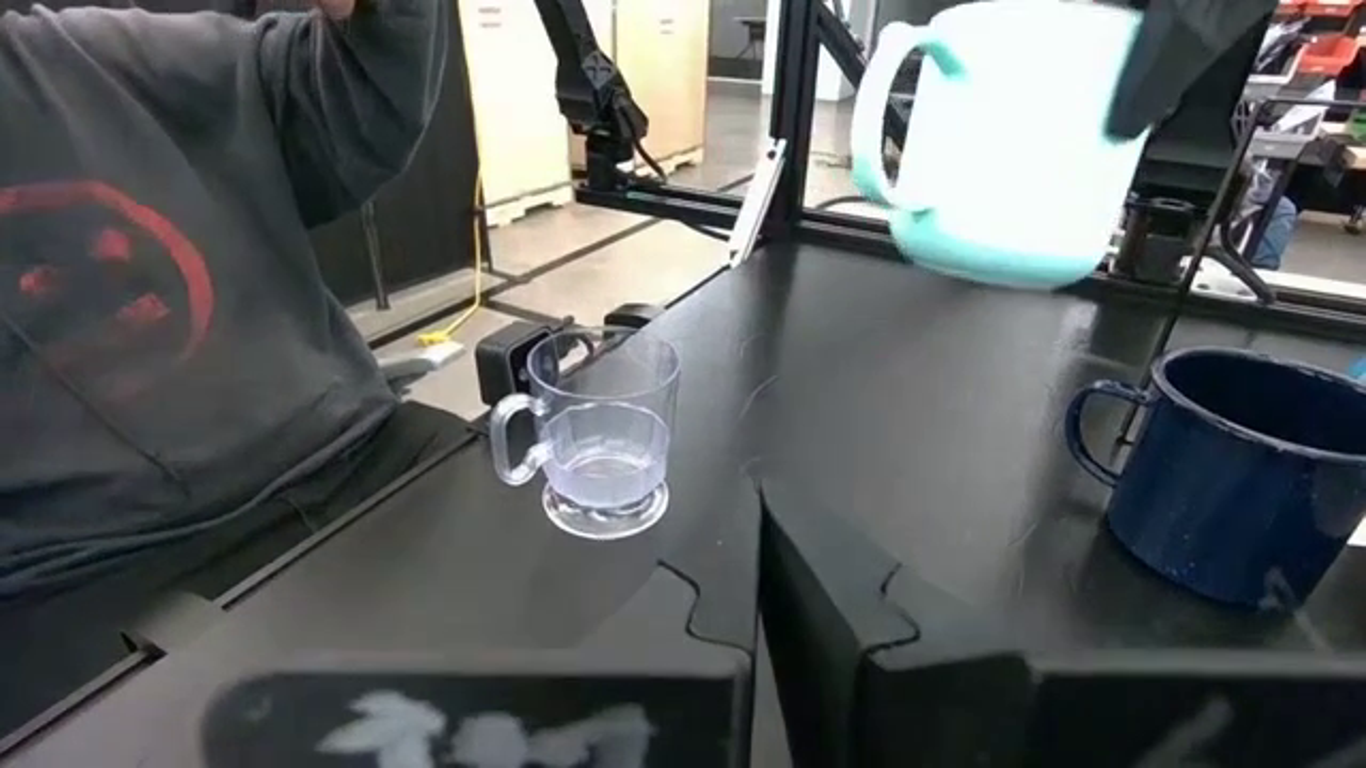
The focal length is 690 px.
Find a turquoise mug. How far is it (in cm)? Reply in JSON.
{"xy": [1004, 199], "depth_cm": 24.5}
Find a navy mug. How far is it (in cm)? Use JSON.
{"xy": [1241, 483], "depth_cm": 29.2}
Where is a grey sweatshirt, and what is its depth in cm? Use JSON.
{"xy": [205, 129], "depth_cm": 60.4}
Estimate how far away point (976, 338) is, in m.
0.558
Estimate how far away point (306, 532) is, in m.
0.661
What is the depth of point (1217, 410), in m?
0.357
